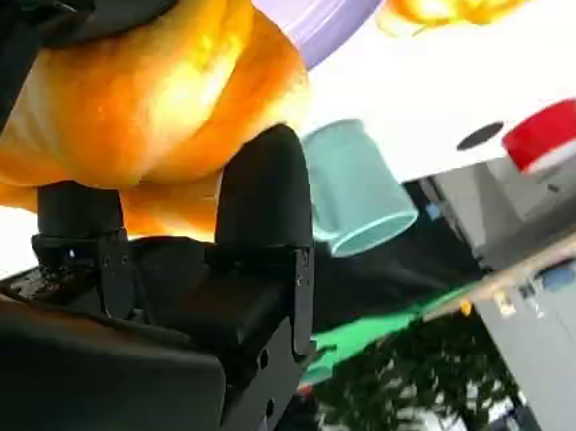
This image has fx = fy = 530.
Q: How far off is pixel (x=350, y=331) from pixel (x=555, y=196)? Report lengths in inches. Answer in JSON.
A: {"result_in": 55.3}
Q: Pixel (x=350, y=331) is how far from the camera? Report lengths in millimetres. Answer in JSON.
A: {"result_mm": 1018}
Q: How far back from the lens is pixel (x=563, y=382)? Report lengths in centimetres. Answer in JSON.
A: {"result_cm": 231.0}
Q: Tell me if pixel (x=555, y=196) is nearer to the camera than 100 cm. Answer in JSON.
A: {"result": false}
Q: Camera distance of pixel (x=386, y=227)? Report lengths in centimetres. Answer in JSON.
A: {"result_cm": 45.1}
